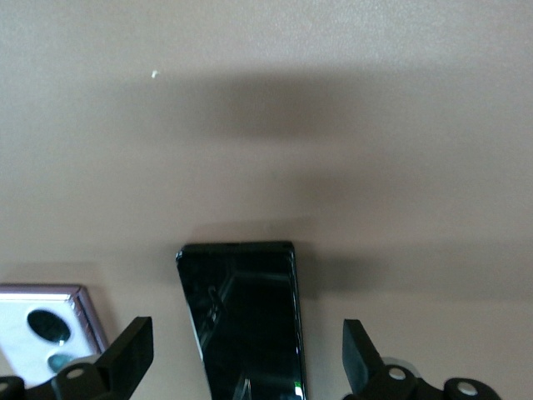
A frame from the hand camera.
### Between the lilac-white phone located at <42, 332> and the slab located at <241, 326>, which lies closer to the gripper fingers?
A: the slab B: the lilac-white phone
A

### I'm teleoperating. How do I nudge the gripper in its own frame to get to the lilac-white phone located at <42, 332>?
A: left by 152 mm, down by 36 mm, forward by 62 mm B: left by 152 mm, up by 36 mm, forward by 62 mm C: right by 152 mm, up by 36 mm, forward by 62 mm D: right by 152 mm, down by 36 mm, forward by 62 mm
A

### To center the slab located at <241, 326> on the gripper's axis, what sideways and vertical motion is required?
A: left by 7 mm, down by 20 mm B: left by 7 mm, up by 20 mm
A

